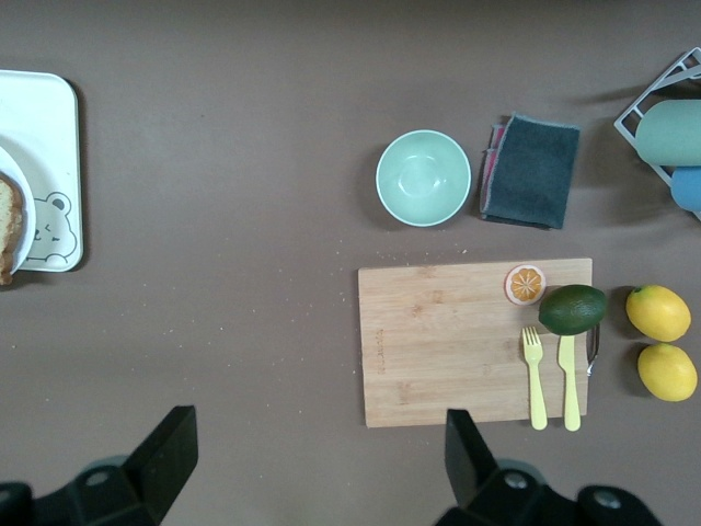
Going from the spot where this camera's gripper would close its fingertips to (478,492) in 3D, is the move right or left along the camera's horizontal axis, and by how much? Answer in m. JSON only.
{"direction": "right", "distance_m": 0.043}

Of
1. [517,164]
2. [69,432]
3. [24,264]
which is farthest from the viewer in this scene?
[69,432]

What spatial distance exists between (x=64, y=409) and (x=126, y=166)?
381 millimetres

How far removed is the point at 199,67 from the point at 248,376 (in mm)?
437

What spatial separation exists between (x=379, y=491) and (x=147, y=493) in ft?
2.03

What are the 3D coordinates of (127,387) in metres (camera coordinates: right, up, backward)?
(-0.338, -0.184, -0.631)

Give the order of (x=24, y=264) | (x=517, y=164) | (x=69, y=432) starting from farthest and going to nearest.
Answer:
(x=69, y=432) > (x=24, y=264) > (x=517, y=164)

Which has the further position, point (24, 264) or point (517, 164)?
point (24, 264)

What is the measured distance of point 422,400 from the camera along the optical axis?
0.62m

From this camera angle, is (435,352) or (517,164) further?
(435,352)

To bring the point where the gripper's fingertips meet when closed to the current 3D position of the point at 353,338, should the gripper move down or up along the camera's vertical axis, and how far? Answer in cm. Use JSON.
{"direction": "down", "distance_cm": 4.7}

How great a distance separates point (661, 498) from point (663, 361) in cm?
24.5

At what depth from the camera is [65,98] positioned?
0.56 metres

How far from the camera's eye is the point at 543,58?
561 millimetres

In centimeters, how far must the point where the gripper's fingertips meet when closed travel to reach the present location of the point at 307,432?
51.7

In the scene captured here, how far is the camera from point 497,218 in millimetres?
590

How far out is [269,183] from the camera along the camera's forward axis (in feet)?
1.92

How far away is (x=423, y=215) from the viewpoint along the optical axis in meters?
0.56

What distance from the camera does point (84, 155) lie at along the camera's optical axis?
581mm

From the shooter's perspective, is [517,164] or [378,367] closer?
[517,164]

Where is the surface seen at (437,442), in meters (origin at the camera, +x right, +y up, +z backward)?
(0.128, -0.269, -0.640)

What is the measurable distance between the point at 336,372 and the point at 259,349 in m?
0.12

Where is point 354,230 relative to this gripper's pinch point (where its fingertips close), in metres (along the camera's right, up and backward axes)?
(0.012, 0.107, -0.431)

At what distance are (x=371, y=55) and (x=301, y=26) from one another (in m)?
0.10

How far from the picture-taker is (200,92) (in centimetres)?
56.9

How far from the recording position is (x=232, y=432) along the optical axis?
640 mm

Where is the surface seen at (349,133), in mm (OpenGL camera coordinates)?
(-5, 179, -576)
